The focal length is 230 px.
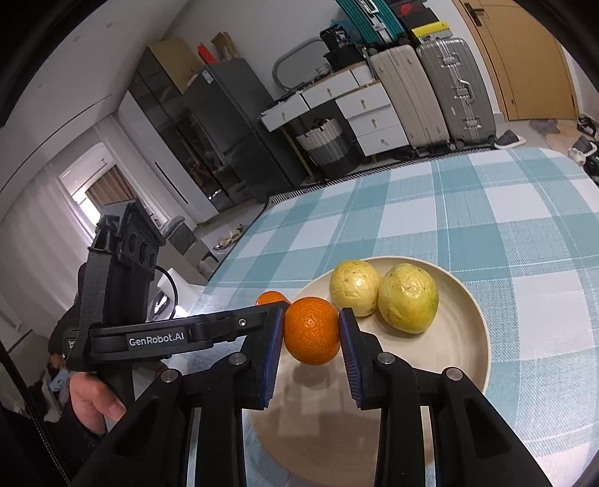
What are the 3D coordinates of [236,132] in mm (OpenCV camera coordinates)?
(-642, -1091, 1695)

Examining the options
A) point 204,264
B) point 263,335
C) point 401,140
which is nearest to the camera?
point 263,335

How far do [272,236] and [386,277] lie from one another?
0.312 meters

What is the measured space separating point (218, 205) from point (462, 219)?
2900 millimetres

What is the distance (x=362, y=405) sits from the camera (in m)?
0.067

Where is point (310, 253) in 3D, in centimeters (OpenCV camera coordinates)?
(0.0, -0.8, 32.9)

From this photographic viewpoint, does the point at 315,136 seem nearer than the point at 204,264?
Yes

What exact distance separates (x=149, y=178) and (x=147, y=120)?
2.985 ft

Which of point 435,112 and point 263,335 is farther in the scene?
point 435,112

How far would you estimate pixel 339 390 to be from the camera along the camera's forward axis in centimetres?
16.2

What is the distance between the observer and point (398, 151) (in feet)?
4.637

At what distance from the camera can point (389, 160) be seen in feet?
4.855

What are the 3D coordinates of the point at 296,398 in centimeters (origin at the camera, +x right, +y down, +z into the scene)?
(-1.2, 12.0, 17.4)

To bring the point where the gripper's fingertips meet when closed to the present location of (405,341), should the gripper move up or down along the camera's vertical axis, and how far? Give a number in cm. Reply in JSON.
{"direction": "down", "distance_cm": 2.8}

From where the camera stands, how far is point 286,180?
191.8cm

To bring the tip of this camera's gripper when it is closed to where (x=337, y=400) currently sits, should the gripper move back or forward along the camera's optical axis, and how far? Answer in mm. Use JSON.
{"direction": "forward", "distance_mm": 26}

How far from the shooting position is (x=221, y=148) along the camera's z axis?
6.195 feet

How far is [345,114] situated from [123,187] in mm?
3045

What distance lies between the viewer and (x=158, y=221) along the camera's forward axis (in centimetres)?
279.7

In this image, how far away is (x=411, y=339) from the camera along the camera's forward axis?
160 millimetres

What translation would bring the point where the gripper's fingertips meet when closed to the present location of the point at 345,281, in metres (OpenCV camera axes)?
(0.027, -0.018, 0.055)

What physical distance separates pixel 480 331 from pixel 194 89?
2320 mm

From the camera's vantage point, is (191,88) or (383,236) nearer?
(383,236)

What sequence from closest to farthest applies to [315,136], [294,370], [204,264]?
[294,370] → [315,136] → [204,264]

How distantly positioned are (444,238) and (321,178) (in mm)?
1760

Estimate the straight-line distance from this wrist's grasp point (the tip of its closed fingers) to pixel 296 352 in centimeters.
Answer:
2.0

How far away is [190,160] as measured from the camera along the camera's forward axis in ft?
7.391
